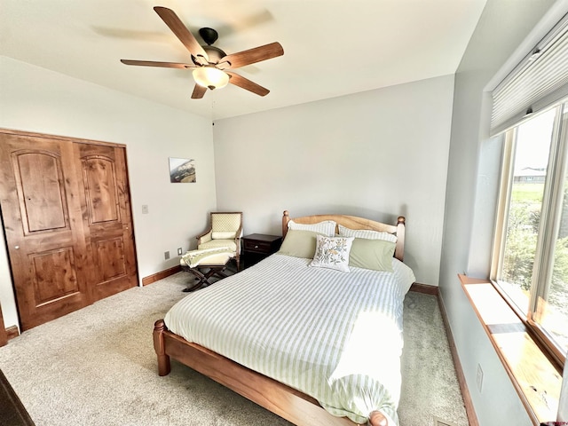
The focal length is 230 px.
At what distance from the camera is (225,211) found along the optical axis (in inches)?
175

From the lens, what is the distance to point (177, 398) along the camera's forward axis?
160 centimetres

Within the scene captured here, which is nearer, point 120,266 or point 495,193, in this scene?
point 495,193

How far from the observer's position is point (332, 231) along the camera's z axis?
2.98 metres

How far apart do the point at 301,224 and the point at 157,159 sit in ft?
7.77

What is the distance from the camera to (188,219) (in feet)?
13.2

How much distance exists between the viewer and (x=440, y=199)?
110 inches

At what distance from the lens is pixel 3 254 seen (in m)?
2.22

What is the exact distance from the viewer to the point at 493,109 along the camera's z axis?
154 cm

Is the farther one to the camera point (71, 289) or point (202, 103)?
point (202, 103)

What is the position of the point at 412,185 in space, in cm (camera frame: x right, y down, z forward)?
(161, -35, 291)

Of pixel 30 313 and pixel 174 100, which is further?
pixel 174 100

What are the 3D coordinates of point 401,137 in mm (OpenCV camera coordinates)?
(1478, -954, 2908)

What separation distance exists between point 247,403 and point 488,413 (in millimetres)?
1369

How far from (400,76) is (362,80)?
1.38 ft

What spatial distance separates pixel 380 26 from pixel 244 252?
10.8 feet

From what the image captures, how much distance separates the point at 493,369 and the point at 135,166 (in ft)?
13.1

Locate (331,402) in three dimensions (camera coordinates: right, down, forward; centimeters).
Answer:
(23, 91, 112)

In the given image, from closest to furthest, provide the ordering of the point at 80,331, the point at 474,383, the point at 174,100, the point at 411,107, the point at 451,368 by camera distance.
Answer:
the point at 474,383 → the point at 451,368 → the point at 80,331 → the point at 411,107 → the point at 174,100

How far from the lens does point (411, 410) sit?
1480 millimetres

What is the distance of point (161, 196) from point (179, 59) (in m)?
2.00

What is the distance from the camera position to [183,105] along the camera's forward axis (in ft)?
11.6

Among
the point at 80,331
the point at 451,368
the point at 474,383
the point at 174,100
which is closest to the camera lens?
the point at 474,383
